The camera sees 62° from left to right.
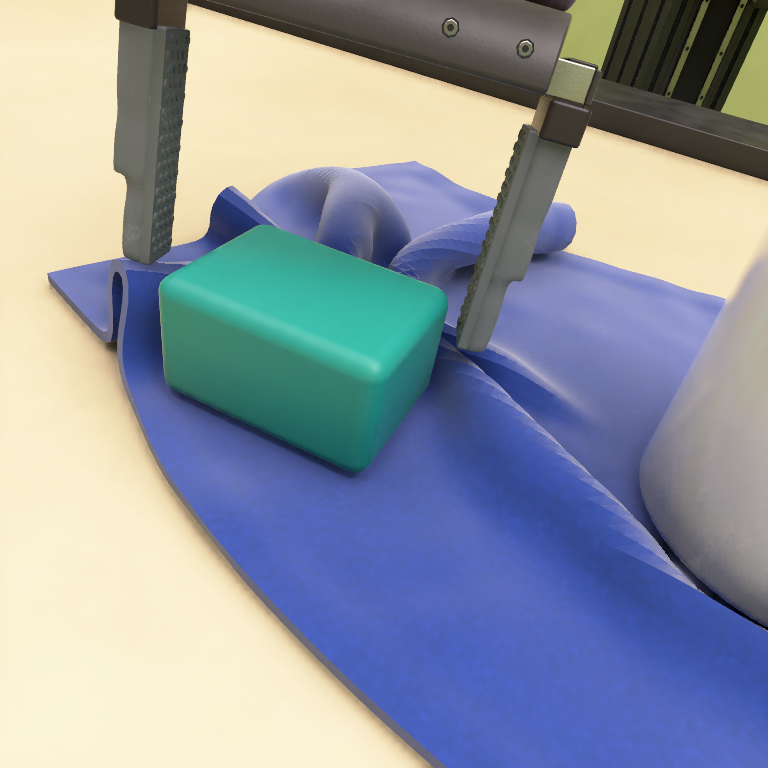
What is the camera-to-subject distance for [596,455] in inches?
9.18

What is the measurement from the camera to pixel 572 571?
0.187m

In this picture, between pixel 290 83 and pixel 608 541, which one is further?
pixel 290 83

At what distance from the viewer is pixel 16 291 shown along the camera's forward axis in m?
0.262

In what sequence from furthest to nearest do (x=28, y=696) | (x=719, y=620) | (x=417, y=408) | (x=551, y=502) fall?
(x=417, y=408) > (x=551, y=502) > (x=719, y=620) > (x=28, y=696)

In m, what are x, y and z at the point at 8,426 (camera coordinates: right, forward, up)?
(-0.120, 0.204, -0.014)

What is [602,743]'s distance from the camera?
0.151 meters

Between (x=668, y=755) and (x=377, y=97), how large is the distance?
1.869ft

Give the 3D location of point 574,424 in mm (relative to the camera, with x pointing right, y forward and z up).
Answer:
(73, 245, -16)

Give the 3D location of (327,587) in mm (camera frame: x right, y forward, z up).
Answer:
(-15, 171, -55)

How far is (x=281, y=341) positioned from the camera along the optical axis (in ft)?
0.607

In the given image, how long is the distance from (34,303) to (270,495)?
0.141 m

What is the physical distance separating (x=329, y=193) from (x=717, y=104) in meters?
0.927

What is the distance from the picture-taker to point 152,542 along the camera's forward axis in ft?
0.586

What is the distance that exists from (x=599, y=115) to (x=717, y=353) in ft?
1.717

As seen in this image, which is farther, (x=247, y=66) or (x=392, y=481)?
(x=247, y=66)

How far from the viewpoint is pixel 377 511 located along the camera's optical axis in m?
0.196

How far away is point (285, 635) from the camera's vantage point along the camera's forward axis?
16.3cm

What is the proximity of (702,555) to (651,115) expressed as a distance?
54.1 cm

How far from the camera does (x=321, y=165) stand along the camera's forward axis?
1.413ft

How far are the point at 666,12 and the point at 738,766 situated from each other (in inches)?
38.35

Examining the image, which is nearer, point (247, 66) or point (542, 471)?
point (542, 471)

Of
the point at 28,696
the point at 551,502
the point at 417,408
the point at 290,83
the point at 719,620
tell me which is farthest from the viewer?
the point at 290,83
